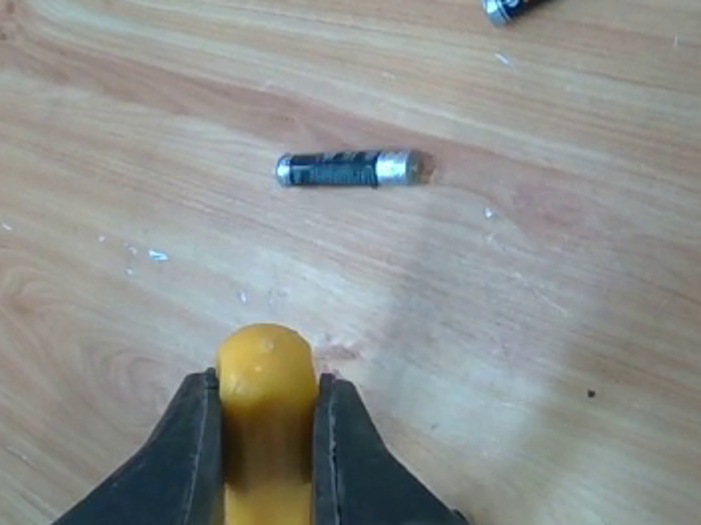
Q1. Give me the range from the camera to point (496, 304).
A1. 229 millimeters

Q2. How far away does point (572, 104) sit from the point where this was shot?
A2. 223 millimeters

Q3. Judging by depth only, is point (280, 462) nearer to the viewer than point (70, 68)?
A3. Yes

Q4. Quick sanity check: point (642, 444) more than 500 millimeters out from the camera?
A4. No

Q5. distance camera point (308, 328)
A5. 256 millimeters

Q6. Can you tell how far point (286, 62) is from the camera?
A6. 264 millimeters

Q7. How far does point (308, 328) sit from point (572, 104)?
A7. 96 millimeters

Q8. How far apart are point (280, 462) and point (286, 62) in real space, point to point?
A8. 161 millimeters

